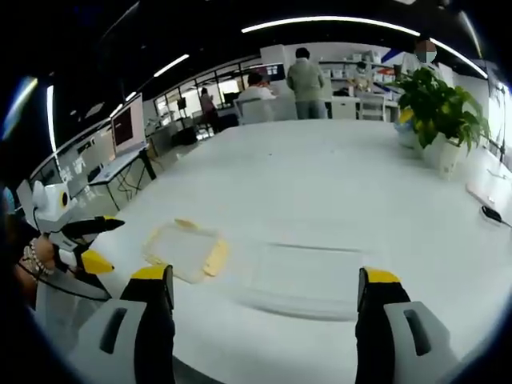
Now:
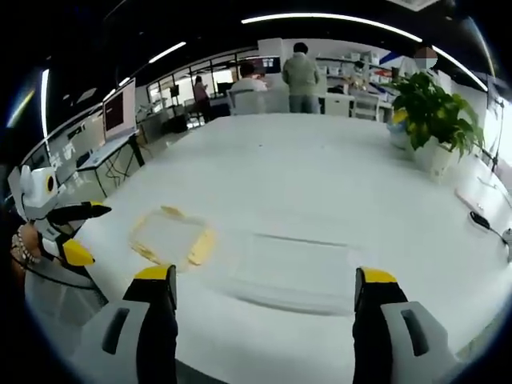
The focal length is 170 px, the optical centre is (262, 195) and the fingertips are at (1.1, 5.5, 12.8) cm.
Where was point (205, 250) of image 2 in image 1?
[219, 261]
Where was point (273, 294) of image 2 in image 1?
[284, 301]
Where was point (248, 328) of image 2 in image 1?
[259, 335]
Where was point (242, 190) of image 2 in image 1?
[254, 200]
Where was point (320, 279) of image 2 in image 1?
[330, 286]
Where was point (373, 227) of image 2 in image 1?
[384, 230]
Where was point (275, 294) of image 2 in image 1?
[286, 302]
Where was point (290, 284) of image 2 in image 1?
[301, 291]
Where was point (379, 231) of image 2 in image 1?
[390, 233]
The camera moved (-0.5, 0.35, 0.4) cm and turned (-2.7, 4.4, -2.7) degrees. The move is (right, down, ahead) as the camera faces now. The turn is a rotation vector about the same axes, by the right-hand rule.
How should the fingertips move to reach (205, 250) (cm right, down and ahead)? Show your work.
In image 1: (219, 261)
Lens distortion: small
Corrected for the turn = (219, 261) rotated by (2.7, -4.4, 2.7) degrees = (203, 251)
Shift in x = 203 - 205 = -2 px, too small to triangulate
Depth ≈ 25.1 cm
Right of the camera ≈ -9.1 cm
Down from the camera ≈ 9.0 cm
Offset = (right, down, depth) - fingertips = (-9.1, 9.0, 25.1) - (1.1, 5.5, 12.8) = (-10.2, 3.5, 12.3) cm
Would closing now pinch that exact spot? no
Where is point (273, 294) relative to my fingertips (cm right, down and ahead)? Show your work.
In image 1: (284, 301)
Lens distortion: too large to triangulate
Depth ≈ 18.8 cm
Right of the camera ≈ 1.3 cm
Down from the camera ≈ 12.5 cm
Offset = (right, down, depth) - fingertips = (1.3, 12.5, 18.8) - (1.1, 5.5, 12.8) = (0.2, 7.0, 6.0) cm
Would closing now pinch that exact spot? no
